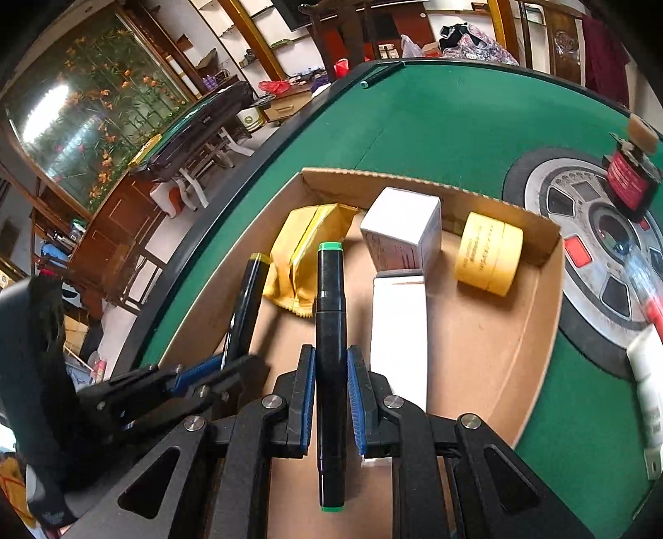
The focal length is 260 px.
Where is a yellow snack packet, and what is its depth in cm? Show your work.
Location: (298, 256)
Edges: (280, 307), (325, 204)
Span in the image = sqrt((325 - 280)^2 + (307 - 204)^2) = 112 px
Actual span: about 7.5 cm
Distance = focal length * actual span / span in the image = 260 * 7.5 / 112 = 17.4 cm
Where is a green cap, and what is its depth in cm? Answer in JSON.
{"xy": [330, 315], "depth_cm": 12.1}
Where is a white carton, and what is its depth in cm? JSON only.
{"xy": [404, 233], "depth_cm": 11.8}
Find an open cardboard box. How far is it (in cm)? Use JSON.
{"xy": [534, 299], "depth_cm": 11.5}
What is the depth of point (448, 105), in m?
0.24
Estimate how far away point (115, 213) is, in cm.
184.3
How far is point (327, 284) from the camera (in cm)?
12.7
